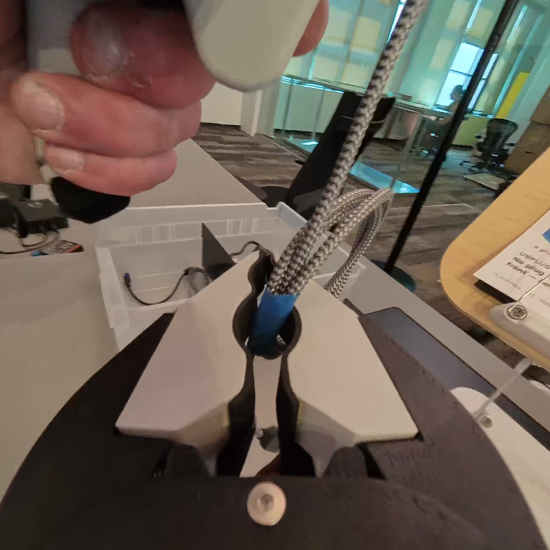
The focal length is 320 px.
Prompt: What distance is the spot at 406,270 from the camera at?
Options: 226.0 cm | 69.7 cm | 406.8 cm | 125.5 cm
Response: 226.0 cm

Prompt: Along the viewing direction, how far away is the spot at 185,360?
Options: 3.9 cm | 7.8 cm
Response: 7.8 cm

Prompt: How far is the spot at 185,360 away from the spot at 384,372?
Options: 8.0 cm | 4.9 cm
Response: 4.9 cm

